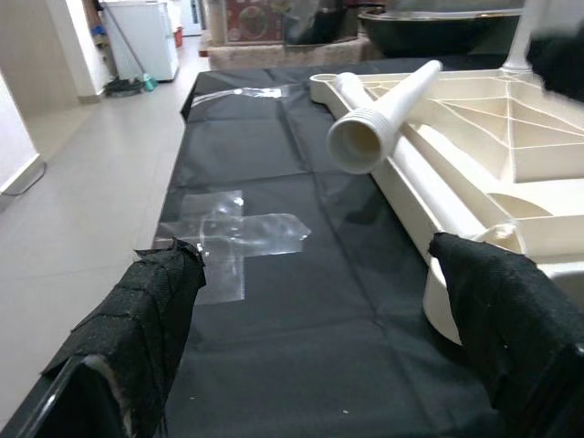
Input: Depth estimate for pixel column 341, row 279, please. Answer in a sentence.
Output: Pixel column 341, row 279 sits 24.8 cm from the camera.
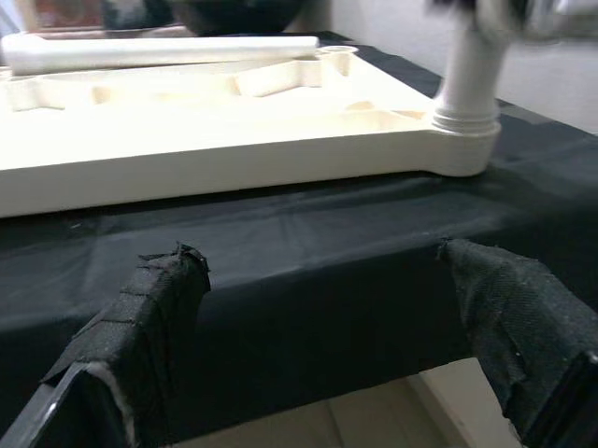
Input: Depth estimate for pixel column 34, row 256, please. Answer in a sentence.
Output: Pixel column 34, row 256 sits 22.1 cm from the camera.
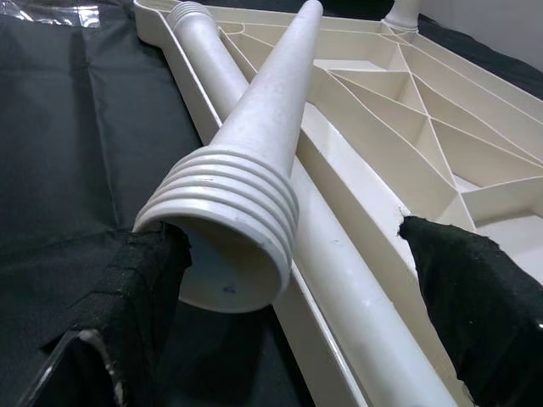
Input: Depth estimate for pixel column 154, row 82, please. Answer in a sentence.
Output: Pixel column 154, row 82 sits 28.2 cm from the camera.
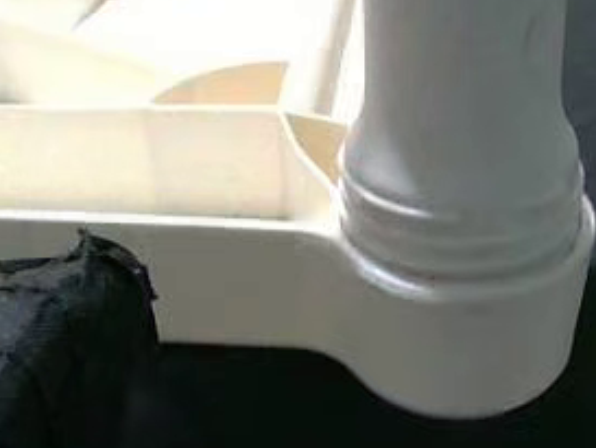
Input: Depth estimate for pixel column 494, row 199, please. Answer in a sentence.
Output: Pixel column 494, row 199 sits 16.7 cm from the camera.
